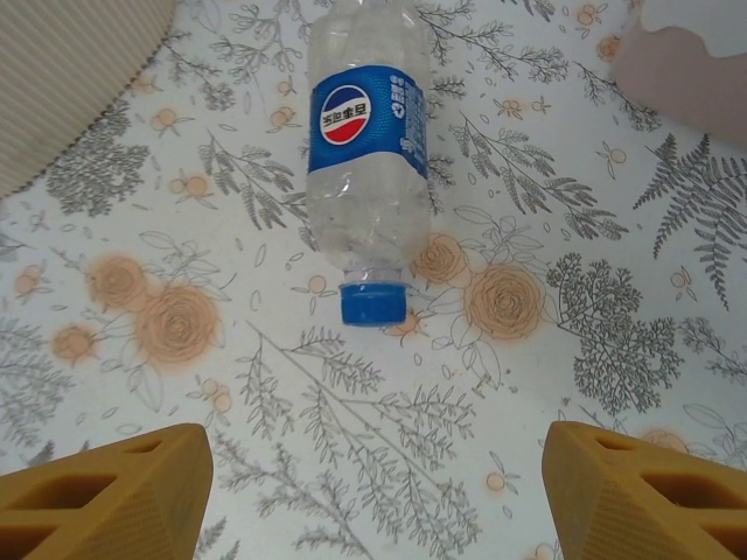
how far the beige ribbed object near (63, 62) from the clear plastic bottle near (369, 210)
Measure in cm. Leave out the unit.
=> 17.7
